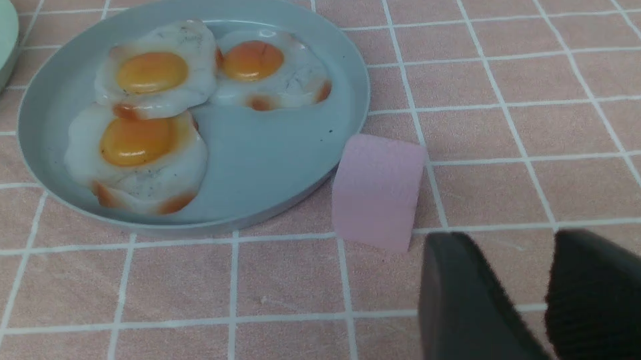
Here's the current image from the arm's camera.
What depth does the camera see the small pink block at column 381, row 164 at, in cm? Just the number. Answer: 25.4
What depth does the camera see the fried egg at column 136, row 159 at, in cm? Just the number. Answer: 30.4
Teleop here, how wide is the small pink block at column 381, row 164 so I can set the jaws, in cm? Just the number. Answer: 3.5
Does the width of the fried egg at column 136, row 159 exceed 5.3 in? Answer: no
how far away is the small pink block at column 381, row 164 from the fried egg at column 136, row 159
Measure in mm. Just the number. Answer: 124
